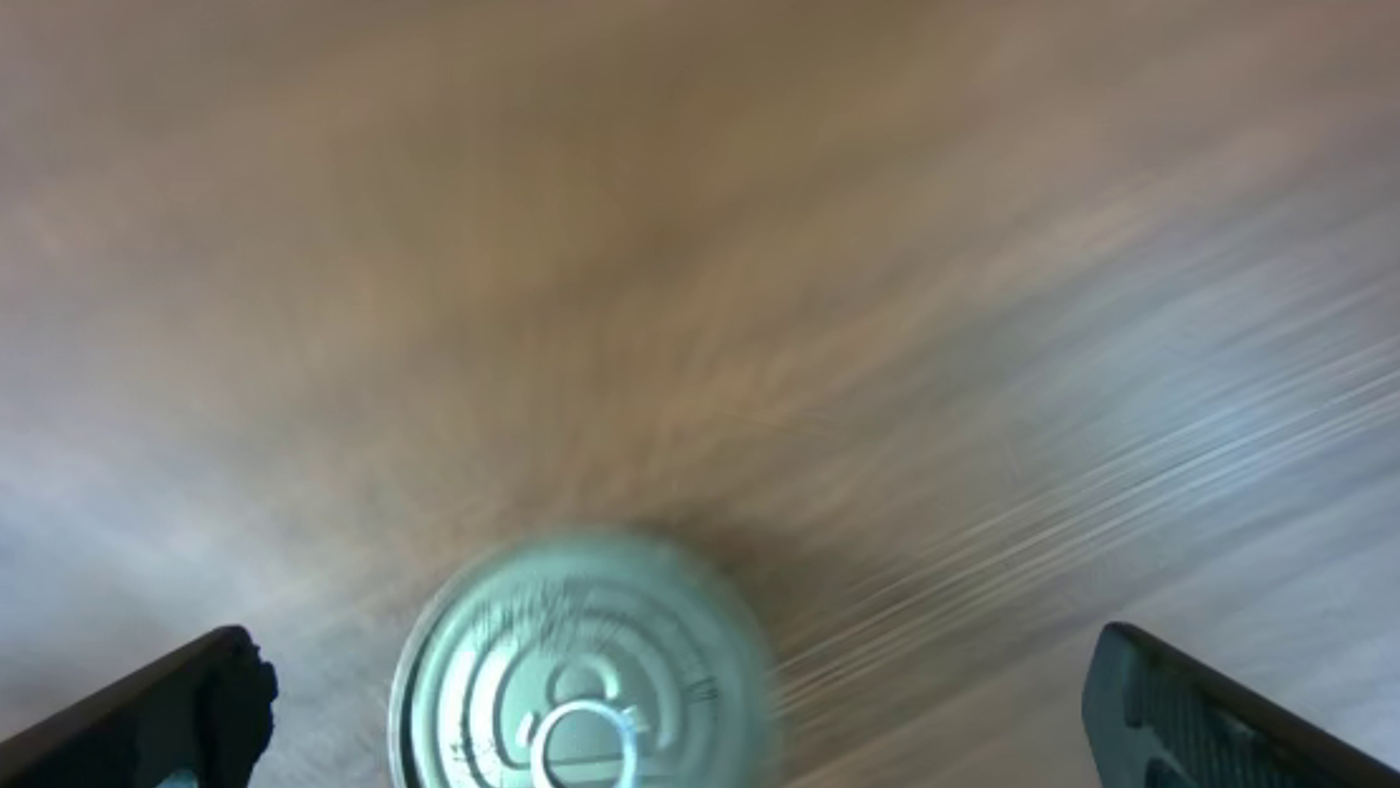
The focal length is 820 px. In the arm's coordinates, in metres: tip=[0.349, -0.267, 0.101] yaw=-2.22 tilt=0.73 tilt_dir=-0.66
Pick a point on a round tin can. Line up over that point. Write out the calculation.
Round tin can: pixel (579, 690)
Spot straight below the gripper: (669, 642)
Offset right in the image: about -0.020 m
Offset up in the image: about -0.010 m
Image right, in the arm's axes = (cos(yaw), sin(yaw)) = (cos(-2.22), sin(-2.22)) = (-0.605, -0.797)
Image up, in the arm's axes = (-sin(yaw), cos(yaw)) = (0.797, -0.605)
Move = offset right * image right + offset up * image up = -0.020 * (-0.605, -0.797) + (-0.010) * (0.797, -0.605) = (0.004, 0.022) m
Target = tip + move = (0.349, -0.267) + (0.004, 0.022) = (0.353, -0.245) m
Distance to move = sqrt(0.004^2 + 0.022^2) = 0.022 m
Lined up to begin with (within 0.02 m)? 0.022 >= 0.02, so no
